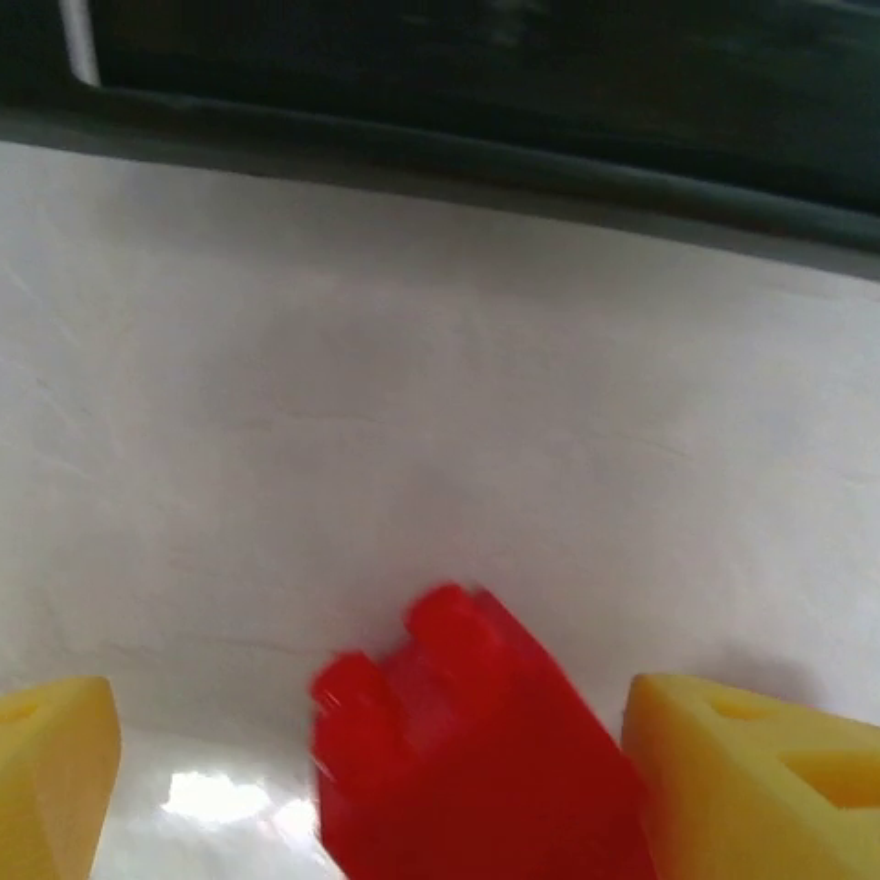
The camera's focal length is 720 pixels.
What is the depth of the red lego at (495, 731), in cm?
8.4
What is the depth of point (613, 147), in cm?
6.7
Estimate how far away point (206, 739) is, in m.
0.104
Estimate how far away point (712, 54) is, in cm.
6.1
